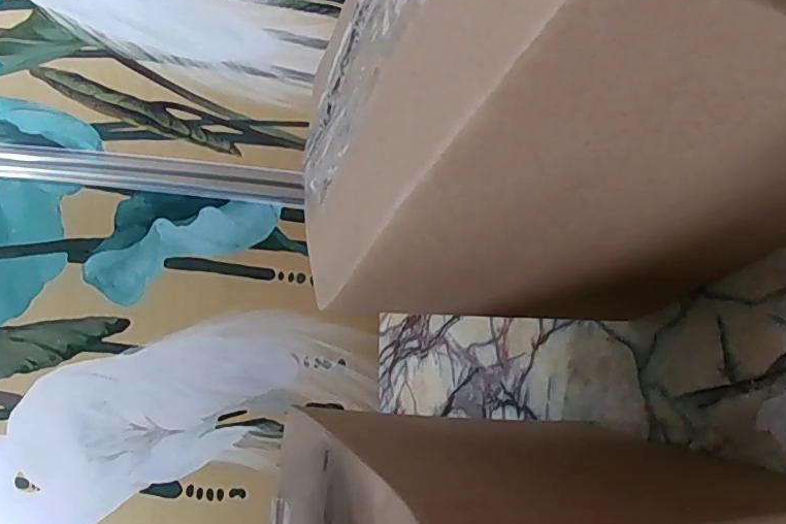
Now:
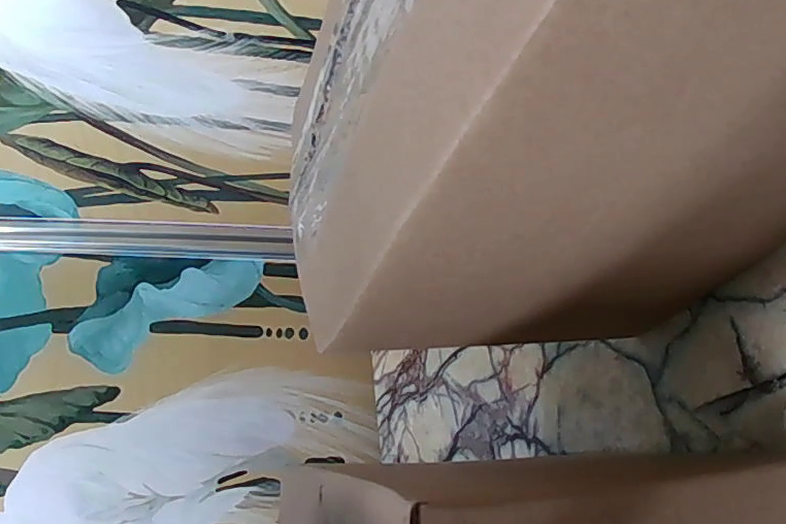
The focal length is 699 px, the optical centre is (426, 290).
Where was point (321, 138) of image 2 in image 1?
[336, 108]
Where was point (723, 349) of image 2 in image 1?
[707, 344]
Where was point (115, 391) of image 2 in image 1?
[124, 323]
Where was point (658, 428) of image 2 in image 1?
[639, 412]
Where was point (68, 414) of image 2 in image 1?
[77, 342]
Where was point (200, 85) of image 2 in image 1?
[231, 31]
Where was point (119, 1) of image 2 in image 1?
out of view
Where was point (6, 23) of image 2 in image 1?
out of view
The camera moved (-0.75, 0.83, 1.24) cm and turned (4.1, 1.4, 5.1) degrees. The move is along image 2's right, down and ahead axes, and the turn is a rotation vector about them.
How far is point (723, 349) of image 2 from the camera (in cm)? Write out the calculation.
In image 1: (707, 344)
Lens distortion: too large to triangulate
Depth by eye ≈ 28.2 cm
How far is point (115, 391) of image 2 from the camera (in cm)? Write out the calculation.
In image 1: (124, 323)
Lens distortion: too large to triangulate
Depth by eye ≈ 77.8 cm
